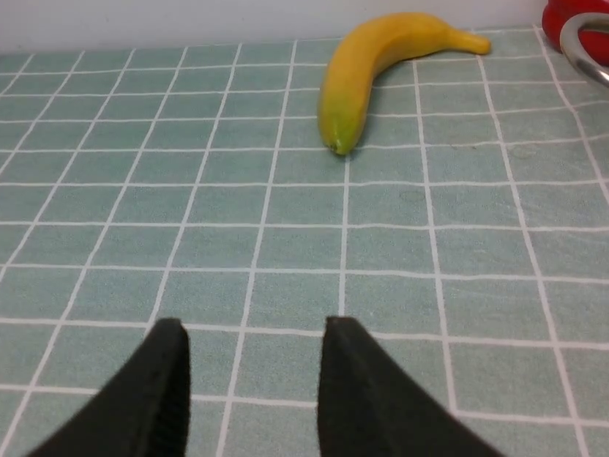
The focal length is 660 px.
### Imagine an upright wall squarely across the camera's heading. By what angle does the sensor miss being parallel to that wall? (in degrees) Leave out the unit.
41

